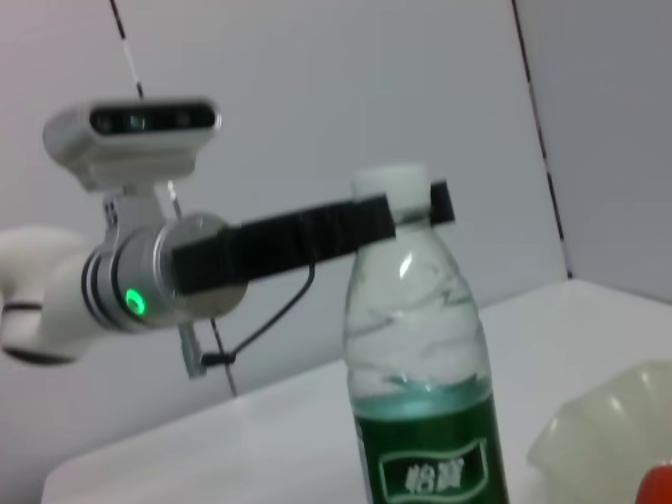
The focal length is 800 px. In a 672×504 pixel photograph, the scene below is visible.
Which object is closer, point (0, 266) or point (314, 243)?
point (314, 243)

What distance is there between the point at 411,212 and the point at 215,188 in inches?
21.12

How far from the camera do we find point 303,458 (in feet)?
2.185

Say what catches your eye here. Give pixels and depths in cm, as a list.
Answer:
- bottle (427, 431): 31.4 cm

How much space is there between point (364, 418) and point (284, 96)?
567 millimetres

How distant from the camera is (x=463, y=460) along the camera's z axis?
0.316 m

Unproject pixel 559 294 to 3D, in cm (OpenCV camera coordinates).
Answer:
(24.8, 4.7, 88.8)

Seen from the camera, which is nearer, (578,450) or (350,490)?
(578,450)

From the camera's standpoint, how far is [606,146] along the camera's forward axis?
801 millimetres

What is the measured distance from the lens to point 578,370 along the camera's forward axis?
68.5 cm

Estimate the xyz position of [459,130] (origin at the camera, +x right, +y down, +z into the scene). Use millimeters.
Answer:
(137, -135, 888)

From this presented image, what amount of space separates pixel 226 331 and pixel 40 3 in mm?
368

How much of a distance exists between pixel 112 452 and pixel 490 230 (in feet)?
1.512

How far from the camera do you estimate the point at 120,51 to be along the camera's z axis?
2.638 ft

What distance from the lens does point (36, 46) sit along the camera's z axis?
0.786 m

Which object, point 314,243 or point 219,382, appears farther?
point 219,382

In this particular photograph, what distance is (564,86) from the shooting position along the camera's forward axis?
0.837 m

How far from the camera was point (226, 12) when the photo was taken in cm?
81.9
